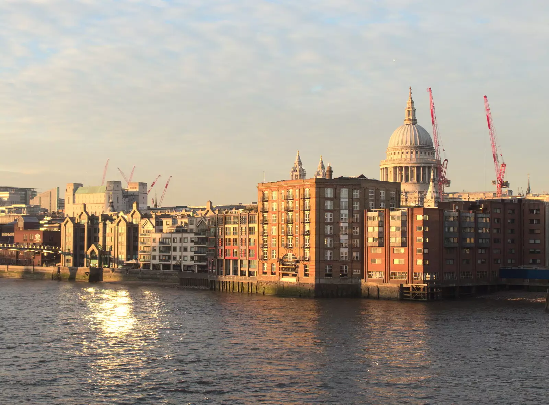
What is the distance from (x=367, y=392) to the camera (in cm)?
6400

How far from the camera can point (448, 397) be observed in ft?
205

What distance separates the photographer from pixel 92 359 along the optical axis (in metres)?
77.1

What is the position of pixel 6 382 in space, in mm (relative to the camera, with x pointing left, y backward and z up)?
(22953, -67312, -15410)

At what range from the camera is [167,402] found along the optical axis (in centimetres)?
6116

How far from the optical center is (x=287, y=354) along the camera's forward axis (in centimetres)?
7925

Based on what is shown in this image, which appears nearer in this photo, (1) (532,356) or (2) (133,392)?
(2) (133,392)

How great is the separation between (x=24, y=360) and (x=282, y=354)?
83.2ft

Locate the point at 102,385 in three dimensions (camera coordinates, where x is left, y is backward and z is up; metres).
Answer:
(14.50, -66.31, -15.44)

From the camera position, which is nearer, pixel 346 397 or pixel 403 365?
pixel 346 397

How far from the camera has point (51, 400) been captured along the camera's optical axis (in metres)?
61.5

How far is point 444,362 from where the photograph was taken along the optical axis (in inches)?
2987

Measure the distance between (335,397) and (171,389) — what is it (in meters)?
13.6

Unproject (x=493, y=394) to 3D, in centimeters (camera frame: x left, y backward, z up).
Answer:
(-1779, -6369, -1558)

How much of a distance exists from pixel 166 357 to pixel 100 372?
861cm

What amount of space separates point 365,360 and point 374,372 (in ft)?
17.0

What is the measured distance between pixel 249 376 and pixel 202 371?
15.5 ft

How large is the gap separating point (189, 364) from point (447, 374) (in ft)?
79.2

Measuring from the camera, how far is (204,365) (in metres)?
74.7

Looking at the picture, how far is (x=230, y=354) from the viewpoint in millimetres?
79938

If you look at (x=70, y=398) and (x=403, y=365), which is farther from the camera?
(x=403, y=365)
